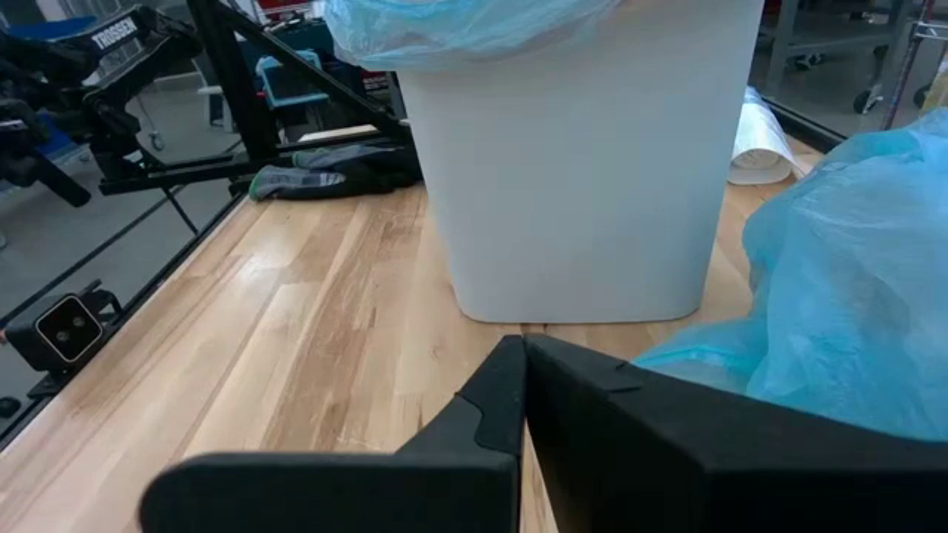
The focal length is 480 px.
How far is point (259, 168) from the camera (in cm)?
75.1
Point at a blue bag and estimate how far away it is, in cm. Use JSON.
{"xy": [393, 34], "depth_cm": 23.9}
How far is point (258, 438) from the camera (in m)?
0.307
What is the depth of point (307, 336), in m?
0.388
